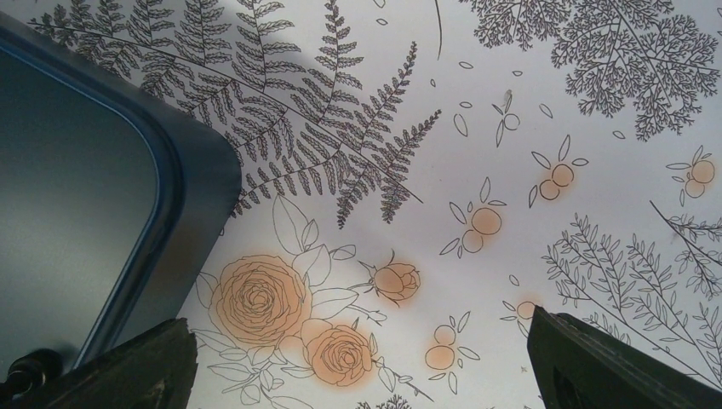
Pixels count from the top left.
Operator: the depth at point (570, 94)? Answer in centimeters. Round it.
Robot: 15 cm.
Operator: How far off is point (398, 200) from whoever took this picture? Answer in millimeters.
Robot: 149 mm.
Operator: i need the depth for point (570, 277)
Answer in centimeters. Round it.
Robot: 16 cm.
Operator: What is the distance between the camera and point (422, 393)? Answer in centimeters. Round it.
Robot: 16 cm.
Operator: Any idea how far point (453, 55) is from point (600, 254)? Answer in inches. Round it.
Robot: 4 in.
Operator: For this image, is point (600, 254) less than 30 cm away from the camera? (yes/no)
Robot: Yes.
